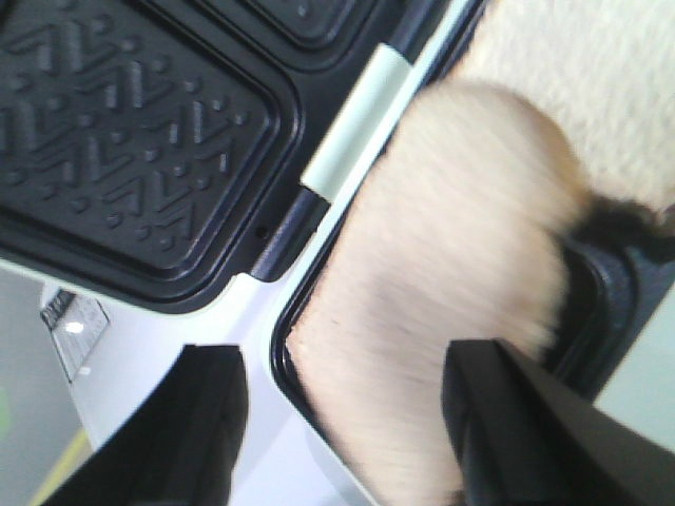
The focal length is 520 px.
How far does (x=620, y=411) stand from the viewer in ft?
0.50

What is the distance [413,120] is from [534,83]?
0.04 m

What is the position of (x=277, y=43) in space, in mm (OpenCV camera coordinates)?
(-24, -85, 226)

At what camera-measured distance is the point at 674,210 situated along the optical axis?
15.0 cm

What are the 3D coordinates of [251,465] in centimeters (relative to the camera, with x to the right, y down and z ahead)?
(-4.9, 13.3, 31.0)

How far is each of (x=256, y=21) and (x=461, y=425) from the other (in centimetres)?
18.2

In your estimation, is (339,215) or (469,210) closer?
(469,210)

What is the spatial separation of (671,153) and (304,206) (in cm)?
15.4

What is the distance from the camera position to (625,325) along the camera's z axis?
159mm

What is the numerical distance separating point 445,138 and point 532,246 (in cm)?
5.3

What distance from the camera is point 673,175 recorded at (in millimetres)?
149

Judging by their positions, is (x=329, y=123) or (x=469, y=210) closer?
(x=469, y=210)

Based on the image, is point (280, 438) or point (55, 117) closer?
point (55, 117)

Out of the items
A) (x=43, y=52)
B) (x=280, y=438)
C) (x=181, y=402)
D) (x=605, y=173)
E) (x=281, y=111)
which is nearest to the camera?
(x=181, y=402)

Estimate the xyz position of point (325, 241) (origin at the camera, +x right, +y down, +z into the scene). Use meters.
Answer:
(-0.004, 0.001, 0.252)

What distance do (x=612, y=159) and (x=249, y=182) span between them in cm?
14.8

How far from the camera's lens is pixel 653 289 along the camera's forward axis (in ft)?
0.52

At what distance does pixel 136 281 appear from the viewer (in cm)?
23.0

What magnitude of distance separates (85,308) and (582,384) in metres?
0.47

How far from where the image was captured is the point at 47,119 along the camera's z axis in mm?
195

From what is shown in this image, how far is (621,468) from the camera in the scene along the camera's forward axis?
0.07 m

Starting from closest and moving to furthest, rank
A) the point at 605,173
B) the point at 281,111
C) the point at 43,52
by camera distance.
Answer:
the point at 605,173
the point at 43,52
the point at 281,111

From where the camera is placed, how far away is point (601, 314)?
164mm
